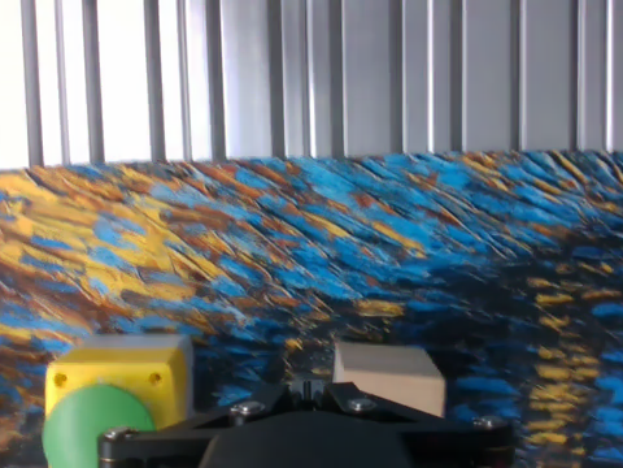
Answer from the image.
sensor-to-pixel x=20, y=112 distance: 387 millimetres
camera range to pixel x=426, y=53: 388 millimetres
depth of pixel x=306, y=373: 401 millimetres
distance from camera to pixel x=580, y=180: 392 millimetres
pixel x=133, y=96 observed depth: 388 millimetres
